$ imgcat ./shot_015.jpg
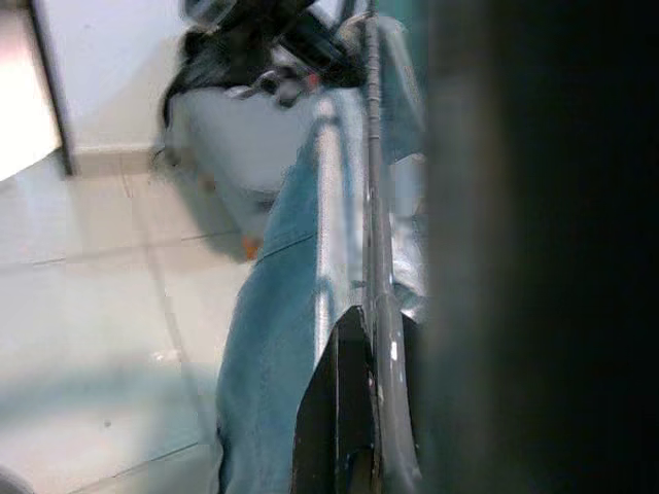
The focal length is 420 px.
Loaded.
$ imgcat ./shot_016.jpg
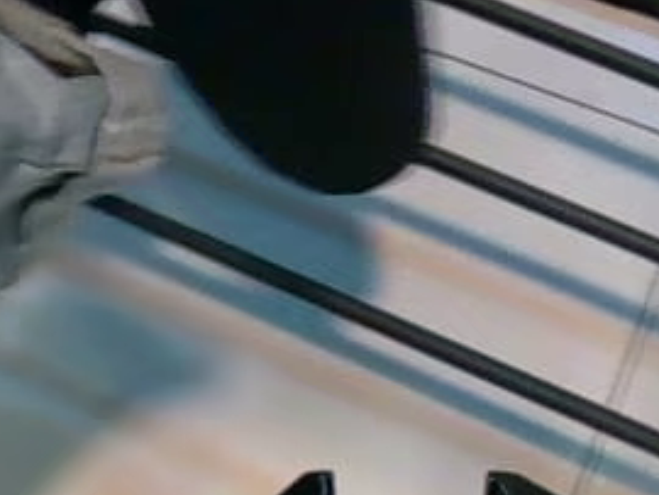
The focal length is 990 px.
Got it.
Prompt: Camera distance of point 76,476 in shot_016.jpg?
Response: about 0.720 m

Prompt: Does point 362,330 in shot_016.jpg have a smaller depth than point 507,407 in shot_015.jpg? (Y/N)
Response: N

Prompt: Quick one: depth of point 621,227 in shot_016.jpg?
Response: about 0.721 m

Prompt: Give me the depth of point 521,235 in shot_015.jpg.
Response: about 0.082 m

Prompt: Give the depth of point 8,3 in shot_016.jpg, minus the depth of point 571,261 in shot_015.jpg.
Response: 0.178 m

